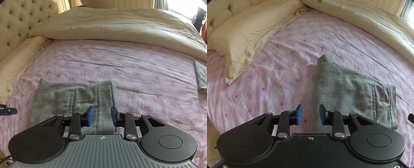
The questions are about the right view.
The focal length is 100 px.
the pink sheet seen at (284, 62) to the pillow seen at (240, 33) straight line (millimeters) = 235
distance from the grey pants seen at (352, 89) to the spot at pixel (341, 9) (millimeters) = 521
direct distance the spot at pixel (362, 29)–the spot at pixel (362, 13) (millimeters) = 165
